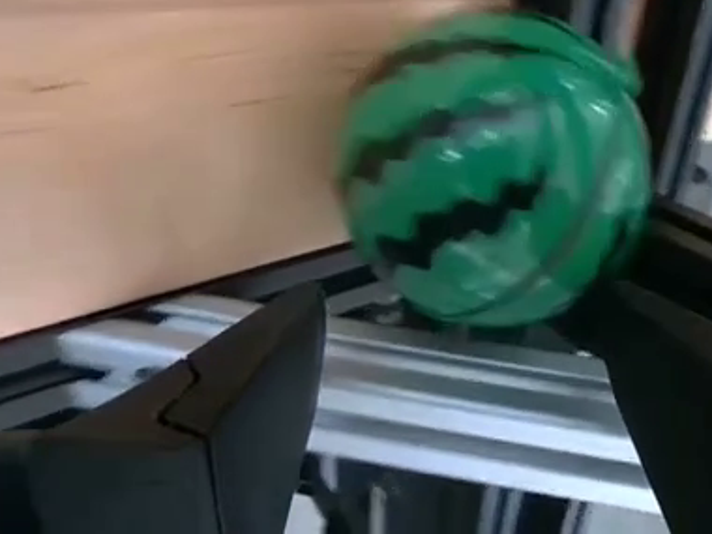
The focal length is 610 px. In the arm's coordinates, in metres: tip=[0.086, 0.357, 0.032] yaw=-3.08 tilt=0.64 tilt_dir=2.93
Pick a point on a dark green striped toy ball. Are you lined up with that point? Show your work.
Dark green striped toy ball: at (491, 175)
Spot straight below the gripper: (474, 306)
Offset right in the image ≈ -0.001 m
Offset up in the image ≈ 0.028 m
Image right, in the arm's axes = (cos(yaw), sin(yaw)) = (cos(-3.08), sin(-3.08)) = (-0.998, -0.062)
Image up, in the arm's axes = (-sin(yaw), cos(yaw)) = (0.062, -0.998)
Move = offset right × image right + offset up × image up = -0.001 × (-0.998, -0.062) + 0.028 × (0.062, -0.998) = (0.003, -0.028) m
New position = tip + move = (0.086, 0.357) + (0.003, -0.028) = (0.089, 0.329) m
Distance to move = √(0.003² + (-0.028)²) = 0.028 m
Lined up (within 0.02 m)? 0.028 ≥ 0.02, so no
